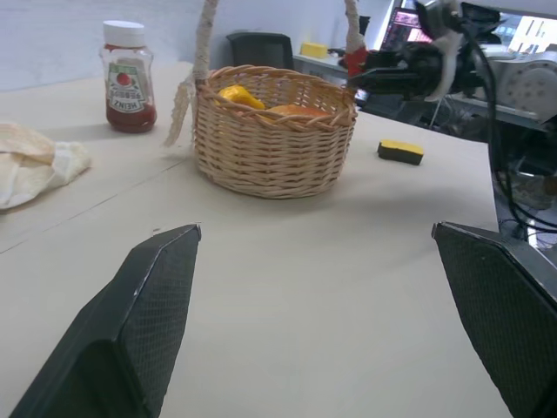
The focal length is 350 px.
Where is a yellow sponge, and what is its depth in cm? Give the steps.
Pixel: (400, 151)
Edge pixels: (377, 147), (422, 156)
Size in the image = sqrt((422 - 377)**2 + (156 - 147)**2) = 46 px
Physical size ~ 7.3 cm
Distance = focal length * physical size / size in the image = 350 * 7.3 / 46 = 55.5 cm
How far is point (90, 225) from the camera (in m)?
0.303
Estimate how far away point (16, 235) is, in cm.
27.8
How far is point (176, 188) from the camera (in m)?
0.365
